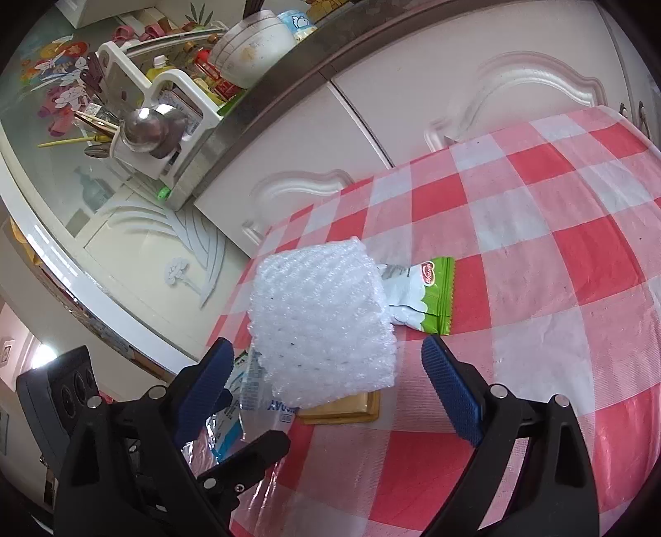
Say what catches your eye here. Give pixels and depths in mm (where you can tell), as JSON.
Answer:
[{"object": "green-and-white wrapper", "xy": [417, 298], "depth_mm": 141}, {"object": "white foam net sleeve", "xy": [322, 326]}]

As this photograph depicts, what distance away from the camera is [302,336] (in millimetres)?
107

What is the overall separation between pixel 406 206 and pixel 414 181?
41 millimetres

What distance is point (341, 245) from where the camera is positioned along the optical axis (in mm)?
122

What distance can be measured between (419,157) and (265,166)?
23.3 centimetres

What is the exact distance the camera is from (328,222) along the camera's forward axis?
1.056ft

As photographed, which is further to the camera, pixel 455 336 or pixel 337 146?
pixel 337 146

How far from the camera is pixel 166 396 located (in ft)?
0.210

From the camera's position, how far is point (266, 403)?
14.0cm

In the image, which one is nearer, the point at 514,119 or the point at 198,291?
the point at 514,119

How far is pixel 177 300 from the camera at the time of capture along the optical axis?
1.688ft

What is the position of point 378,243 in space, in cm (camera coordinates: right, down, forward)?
(4.7, -2.4, 22.9)

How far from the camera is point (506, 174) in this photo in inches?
6.68

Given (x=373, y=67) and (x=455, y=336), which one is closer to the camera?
(x=455, y=336)

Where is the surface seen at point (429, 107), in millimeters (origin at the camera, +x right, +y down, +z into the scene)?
(120, -189, 233)

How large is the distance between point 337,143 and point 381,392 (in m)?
0.299

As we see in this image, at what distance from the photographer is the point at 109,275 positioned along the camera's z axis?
1.290ft

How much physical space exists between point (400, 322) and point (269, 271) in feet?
0.266
